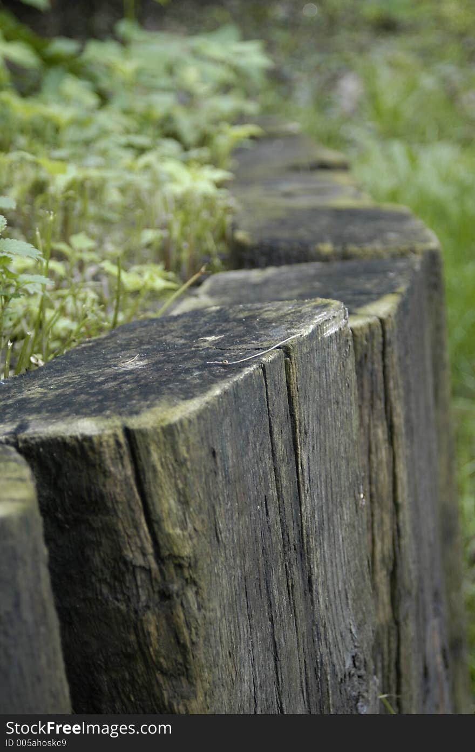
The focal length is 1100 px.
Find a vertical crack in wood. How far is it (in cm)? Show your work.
Pixel: (396, 510)
Endpoints: (381, 317), (399, 708)
Apparent size = √((399 - 381)² + (708 - 317)²) = 391 px
Real size ≈ 31.6 cm
Depth = focal length × real size / apparent size = 1100 × 31.6 / 391 = 88.9 cm
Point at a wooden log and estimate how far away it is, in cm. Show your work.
Pixel: (394, 457)
Endpoints: (352, 262), (446, 709)
Apparent size = √((446 - 352)² + (709 - 262)²) = 457 px
Real size ≈ 38.5 cm
Depth = focal length × real size / apparent size = 1100 × 38.5 / 457 = 92.7 cm
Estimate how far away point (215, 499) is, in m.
0.652
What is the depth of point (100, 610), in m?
0.641
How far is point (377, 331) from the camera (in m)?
0.833
